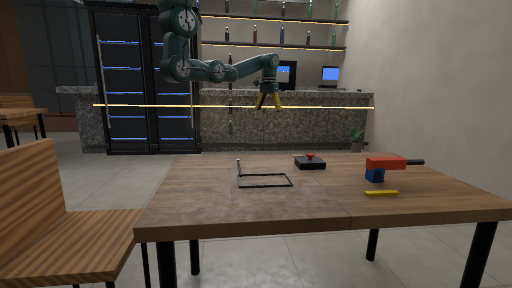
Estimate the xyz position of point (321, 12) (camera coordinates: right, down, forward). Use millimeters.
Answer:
(1567, -3145, 5728)

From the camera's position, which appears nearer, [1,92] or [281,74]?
[281,74]

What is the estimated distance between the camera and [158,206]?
787mm

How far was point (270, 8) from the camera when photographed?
5563 mm

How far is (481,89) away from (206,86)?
396.7 centimetres

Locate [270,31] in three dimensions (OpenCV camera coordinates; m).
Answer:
(0.344, -2.670, 5.685)

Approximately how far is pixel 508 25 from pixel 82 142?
5380 mm

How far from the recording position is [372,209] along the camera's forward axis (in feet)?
2.618

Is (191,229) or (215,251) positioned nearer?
(191,229)

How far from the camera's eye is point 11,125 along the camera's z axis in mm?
3395

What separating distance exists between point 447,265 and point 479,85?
1886 mm

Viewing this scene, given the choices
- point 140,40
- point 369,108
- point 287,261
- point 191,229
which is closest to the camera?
point 191,229

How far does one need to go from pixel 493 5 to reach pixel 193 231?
329.7 centimetres

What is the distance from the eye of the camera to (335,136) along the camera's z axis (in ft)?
14.181

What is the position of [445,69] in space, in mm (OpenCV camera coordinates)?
(2193, -862, 2771)

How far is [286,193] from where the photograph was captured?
90.2 cm

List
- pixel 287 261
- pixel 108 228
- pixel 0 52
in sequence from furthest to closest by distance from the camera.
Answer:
pixel 0 52 → pixel 287 261 → pixel 108 228

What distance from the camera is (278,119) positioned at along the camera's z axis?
4.110m

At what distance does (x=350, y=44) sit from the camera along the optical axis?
190.48 inches

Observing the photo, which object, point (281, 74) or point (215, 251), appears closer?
point (215, 251)

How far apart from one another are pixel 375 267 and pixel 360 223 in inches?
41.69

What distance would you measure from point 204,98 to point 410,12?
10.463 ft

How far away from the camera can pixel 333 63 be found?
5.596m
